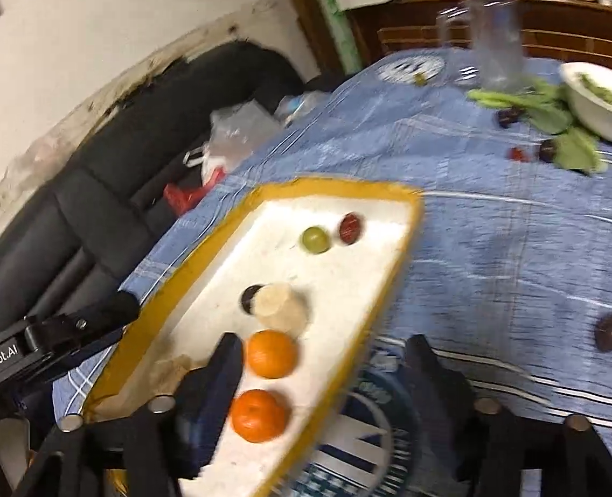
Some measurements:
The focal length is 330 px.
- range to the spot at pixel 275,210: 14.0 inches.
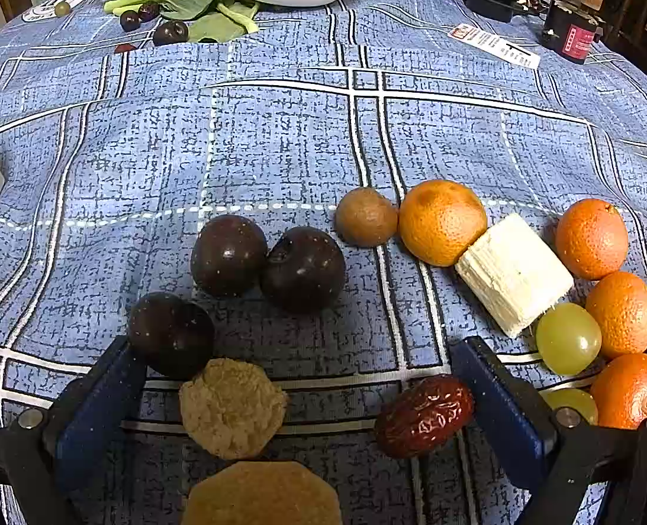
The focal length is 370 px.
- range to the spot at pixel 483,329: 4.8 inches.
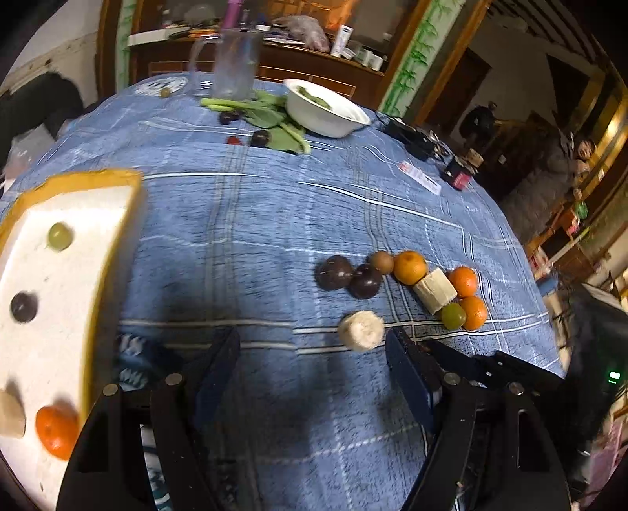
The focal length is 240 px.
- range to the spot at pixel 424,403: 2.7 inches.
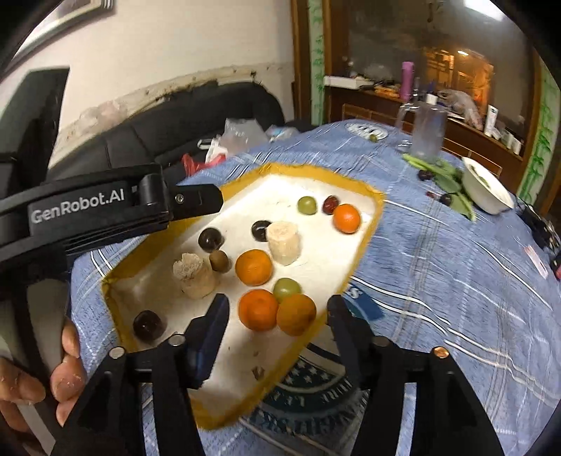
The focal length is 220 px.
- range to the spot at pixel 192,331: 3.1 inches.
